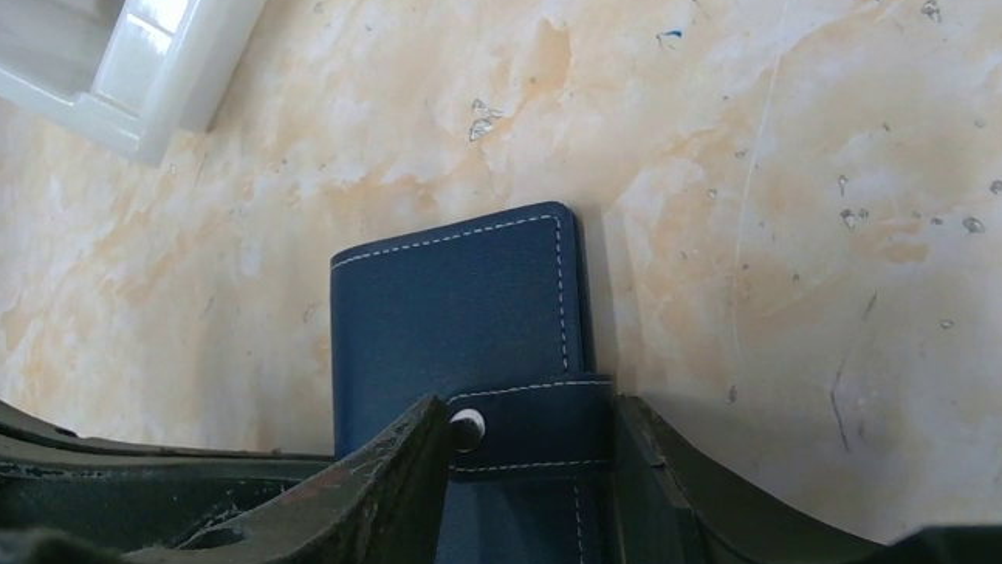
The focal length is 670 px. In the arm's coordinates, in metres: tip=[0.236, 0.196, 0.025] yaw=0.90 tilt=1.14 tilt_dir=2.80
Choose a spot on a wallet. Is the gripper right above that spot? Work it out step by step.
Wallet: pixel (462, 323)
Spot straight below the gripper: (534, 408)
Gap right in the picture: about -0.020 m
Gap up in the picture: about 0.021 m
Picture right, in the arm's axes = (cos(yaw), sin(yaw)) = (cos(0.90), sin(0.90)) = (0.622, 0.783)
Picture up, in the arm's axes = (-sin(yaw), cos(yaw)) = (-0.783, 0.622)
Move = gap right * picture right + gap up * picture up = -0.020 * (0.622, 0.783) + 0.021 * (-0.783, 0.622) = (-0.029, -0.003) m
Target = tip + move = (0.236, 0.196) + (-0.029, -0.003) = (0.207, 0.193) m
Distance to move = sqrt((-0.029)^2 + (-0.003)^2) = 0.029 m
Lined up (within 0.02 m)? 0.029 >= 0.02, so no
